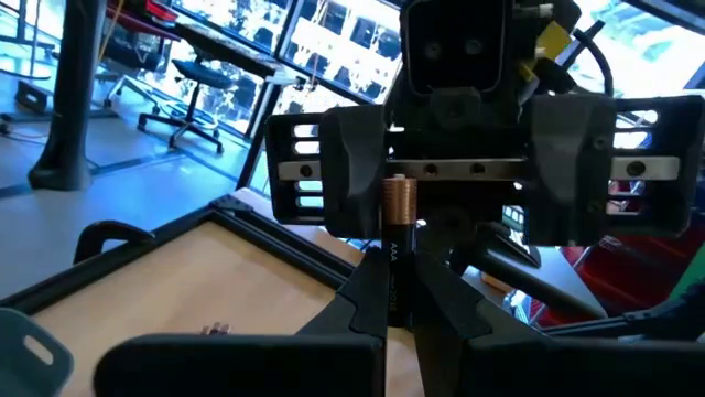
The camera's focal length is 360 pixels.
Question: Relative to the spot at pixel (531, 103), how far back does the spot at pixel (285, 186) sit?
Answer: 0.049m.

Question: Tell me: the spot at pixel (225, 267) or the spot at pixel (477, 326), which is nearer the camera?
Answer: The spot at pixel (477, 326).

Question: Tell which is farther away: the spot at pixel (305, 120) or the spot at pixel (404, 367).
Answer: The spot at pixel (404, 367).

Question: For this image, determine the depth of the spot at pixel (291, 74).
Answer: 2.109m.

